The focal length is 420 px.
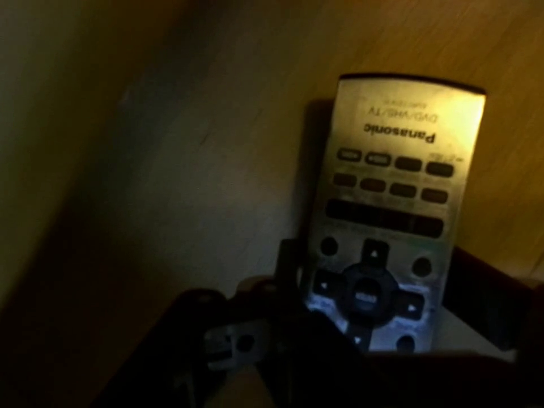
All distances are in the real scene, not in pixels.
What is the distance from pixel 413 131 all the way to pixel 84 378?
184 mm

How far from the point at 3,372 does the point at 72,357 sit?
0.042 meters

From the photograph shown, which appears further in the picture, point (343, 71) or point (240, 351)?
point (343, 71)

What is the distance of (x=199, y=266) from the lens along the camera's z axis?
18.6cm

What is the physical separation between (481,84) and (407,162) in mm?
53

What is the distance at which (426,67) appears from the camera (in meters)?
0.163

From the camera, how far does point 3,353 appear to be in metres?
0.215

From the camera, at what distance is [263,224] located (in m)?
0.179

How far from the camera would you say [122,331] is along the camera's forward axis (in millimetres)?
196

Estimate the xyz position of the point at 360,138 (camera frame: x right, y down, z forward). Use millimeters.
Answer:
(30, -22, 140)

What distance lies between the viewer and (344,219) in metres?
0.142

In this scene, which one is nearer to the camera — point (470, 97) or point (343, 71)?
point (470, 97)

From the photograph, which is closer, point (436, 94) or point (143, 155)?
point (436, 94)

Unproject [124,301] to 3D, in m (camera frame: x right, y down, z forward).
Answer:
(-0.068, 0.045, 0.196)

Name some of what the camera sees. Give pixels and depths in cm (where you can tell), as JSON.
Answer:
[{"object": "silver Panasonic remote control", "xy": [394, 170], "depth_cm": 13.7}, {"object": "pale drawer wall", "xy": [29, 130]}]

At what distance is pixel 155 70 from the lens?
19.7 centimetres

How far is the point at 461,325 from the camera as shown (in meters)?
0.155

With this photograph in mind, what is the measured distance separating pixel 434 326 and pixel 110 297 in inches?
5.67
